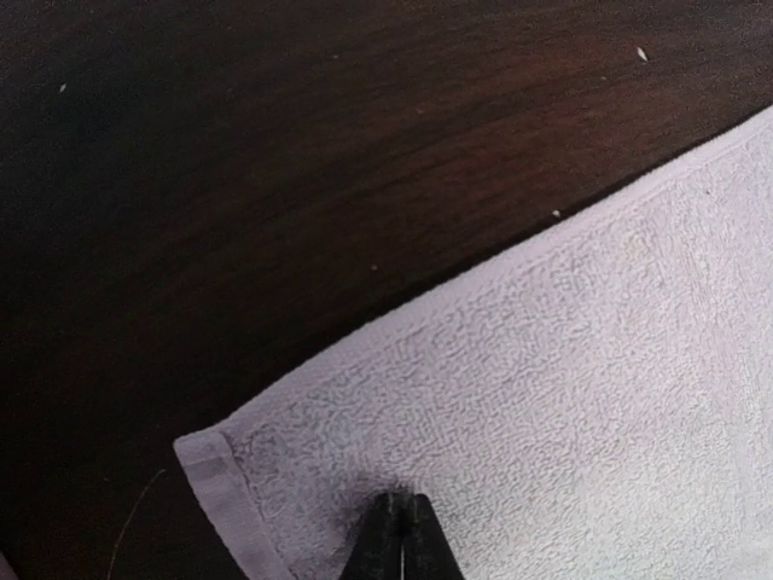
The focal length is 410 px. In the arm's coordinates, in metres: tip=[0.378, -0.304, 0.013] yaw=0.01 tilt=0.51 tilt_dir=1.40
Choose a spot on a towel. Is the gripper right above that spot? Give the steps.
Towel: at (573, 395)
Spot straight below the gripper: (400, 509)
Gap right in the picture: about 0.047 m
Gap up in the picture: about 0.029 m
Picture right, in the arm's axes = (cos(yaw), sin(yaw)) = (cos(0.01), sin(0.01)) = (1.000, 0.010)
Picture up, in the arm's axes = (-sin(yaw), cos(yaw)) = (-0.010, 1.000)
Move = gap right * picture right + gap up * picture up = 0.047 * (1.000, 0.010) + 0.029 * (-0.010, 1.000) = (0.047, 0.029) m
Goal = tip + move = (0.378, -0.304) + (0.047, 0.029) = (0.425, -0.275) m
Distance to move = sqrt(0.047^2 + 0.029^2) = 0.055 m
Lined up (within 0.02 m)? 0.055 >= 0.02, so no
